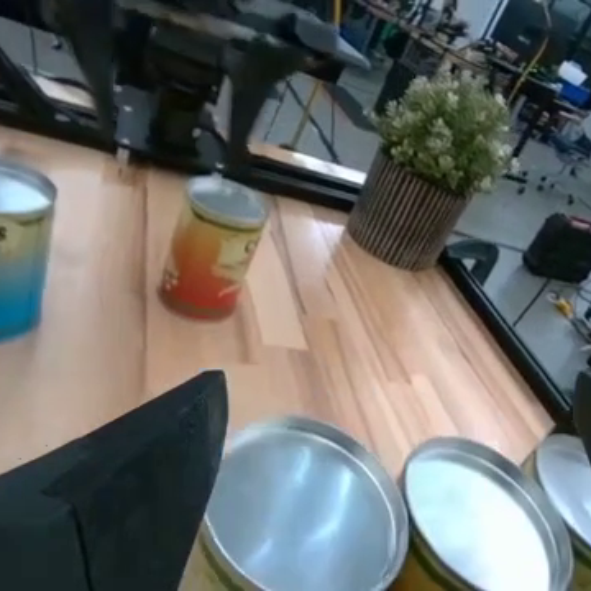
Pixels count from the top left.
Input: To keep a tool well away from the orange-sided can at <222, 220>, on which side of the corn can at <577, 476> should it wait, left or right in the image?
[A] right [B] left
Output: [A]
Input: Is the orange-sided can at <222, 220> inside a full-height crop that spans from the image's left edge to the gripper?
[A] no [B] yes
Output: [B]
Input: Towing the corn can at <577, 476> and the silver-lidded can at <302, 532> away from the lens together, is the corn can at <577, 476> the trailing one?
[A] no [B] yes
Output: [A]
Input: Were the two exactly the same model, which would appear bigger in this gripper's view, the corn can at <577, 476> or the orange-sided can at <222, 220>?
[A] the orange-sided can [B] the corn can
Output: [B]
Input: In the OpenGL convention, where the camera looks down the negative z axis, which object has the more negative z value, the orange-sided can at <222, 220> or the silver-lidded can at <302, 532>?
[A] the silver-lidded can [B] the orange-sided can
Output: [B]
